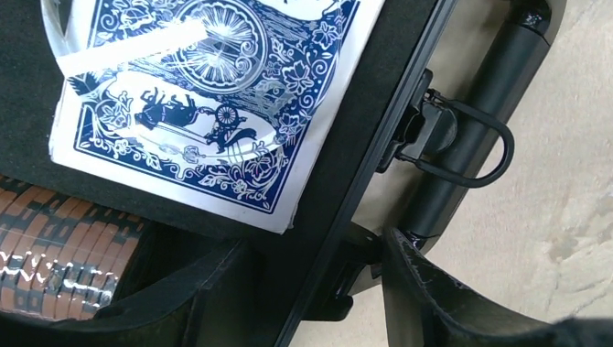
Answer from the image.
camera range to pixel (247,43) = 94 millimetres
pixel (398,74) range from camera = 104 millimetres
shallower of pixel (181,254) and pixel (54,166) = Pixel (54,166)
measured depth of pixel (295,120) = 104 millimetres
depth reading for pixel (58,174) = 114 millimetres
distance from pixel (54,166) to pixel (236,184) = 49 millimetres
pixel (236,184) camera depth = 111 millimetres
